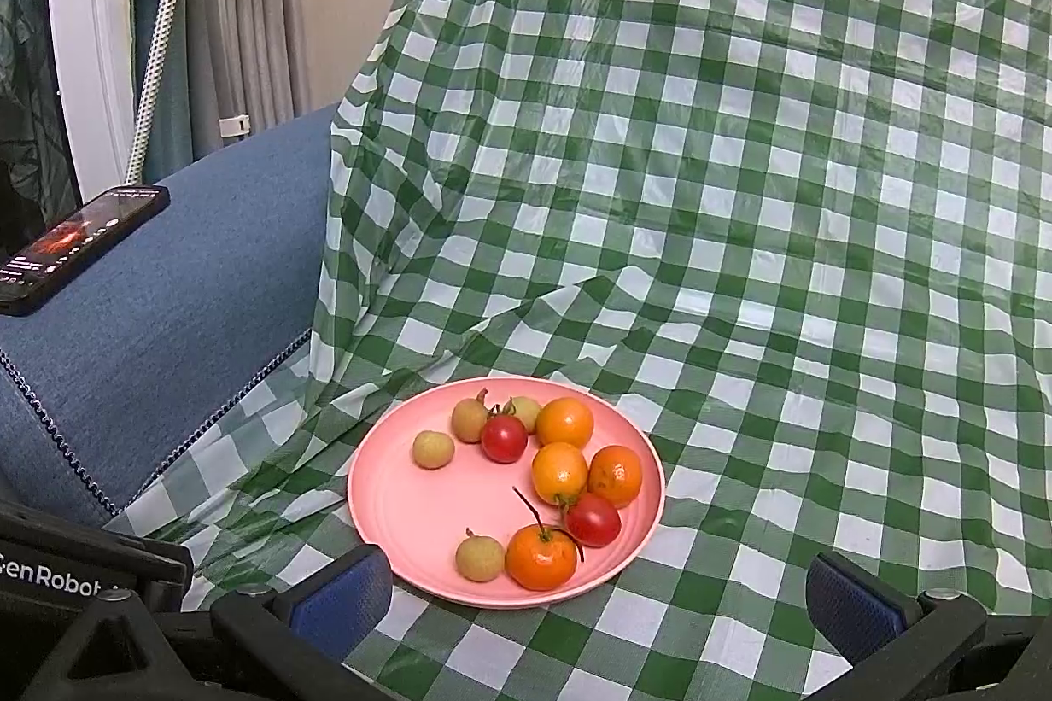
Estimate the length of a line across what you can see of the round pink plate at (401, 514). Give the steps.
Actual size ≈ 18.0 cm
Opposite edges: (347, 491), (663, 491)
Size in the image = 663 − 347 = 316 px
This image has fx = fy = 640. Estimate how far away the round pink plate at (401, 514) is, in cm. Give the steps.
Depth = focal length × actual size / size in the image = 640 × 18.0 / 316 = 36.5 cm
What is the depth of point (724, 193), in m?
0.572
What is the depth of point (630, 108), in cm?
58.7
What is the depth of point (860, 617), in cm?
10.0
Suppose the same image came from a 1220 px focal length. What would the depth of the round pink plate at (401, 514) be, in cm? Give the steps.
Depth = focal length × actual size / size in the image = 1220 × 18.0 / 316 = 69.5 cm
